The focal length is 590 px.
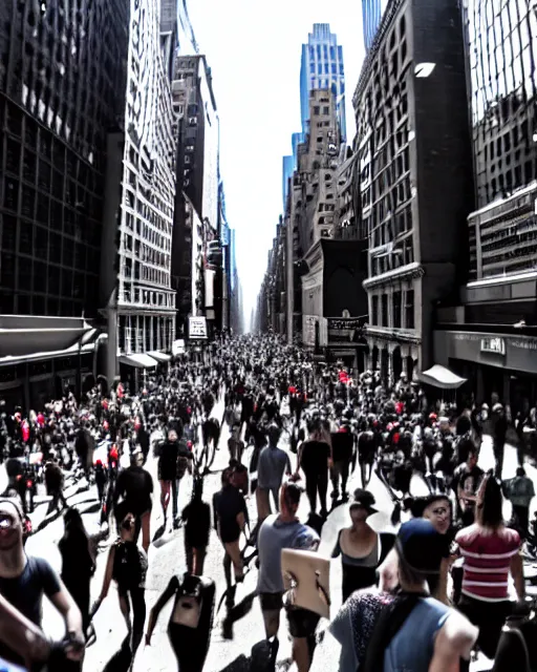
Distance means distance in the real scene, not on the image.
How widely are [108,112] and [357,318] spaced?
97.7 ft

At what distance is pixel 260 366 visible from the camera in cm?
4503

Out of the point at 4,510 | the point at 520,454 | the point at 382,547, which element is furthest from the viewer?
the point at 520,454

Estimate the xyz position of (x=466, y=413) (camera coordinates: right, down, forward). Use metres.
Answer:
(5.96, 2.32, 17.64)

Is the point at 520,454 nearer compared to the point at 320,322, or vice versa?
the point at 520,454

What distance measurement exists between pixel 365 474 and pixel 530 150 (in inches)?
827

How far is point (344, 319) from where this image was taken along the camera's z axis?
185 feet

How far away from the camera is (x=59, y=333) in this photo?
4041 cm

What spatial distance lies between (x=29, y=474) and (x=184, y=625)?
9132mm

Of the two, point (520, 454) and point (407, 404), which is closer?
point (520, 454)

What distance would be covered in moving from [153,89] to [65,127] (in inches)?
1050

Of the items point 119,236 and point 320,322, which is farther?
point 320,322

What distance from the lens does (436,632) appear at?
272cm

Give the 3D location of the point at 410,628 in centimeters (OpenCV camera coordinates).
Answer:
(67, 139, 278)

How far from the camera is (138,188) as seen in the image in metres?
58.6

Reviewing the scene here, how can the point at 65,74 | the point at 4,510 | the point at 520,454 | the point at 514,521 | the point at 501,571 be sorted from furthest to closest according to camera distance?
the point at 65,74 → the point at 520,454 → the point at 514,521 → the point at 501,571 → the point at 4,510

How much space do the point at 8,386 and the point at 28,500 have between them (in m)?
22.3

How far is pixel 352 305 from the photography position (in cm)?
6838

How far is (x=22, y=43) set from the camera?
34375 millimetres

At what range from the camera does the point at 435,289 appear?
3838cm

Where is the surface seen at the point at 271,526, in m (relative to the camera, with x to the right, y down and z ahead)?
(0.02, 1.78, 5.47)

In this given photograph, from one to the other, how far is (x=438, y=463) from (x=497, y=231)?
24.0 m

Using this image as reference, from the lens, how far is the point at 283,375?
35312 mm
